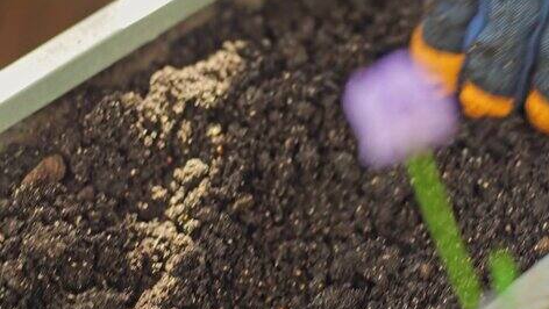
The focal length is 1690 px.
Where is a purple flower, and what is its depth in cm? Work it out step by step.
Pixel: (397, 110)
Opposite edges: (353, 76), (442, 144)
Apparent size = sqrt((442 - 353)^2 + (144 - 76)^2) = 112 px
True size ≈ 2.9 cm
Distance = focal length * true size / apparent size = 1690 * 2.9 / 112 = 43.8 cm
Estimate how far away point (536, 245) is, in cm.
40.8
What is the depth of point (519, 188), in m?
0.418
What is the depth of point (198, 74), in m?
0.444
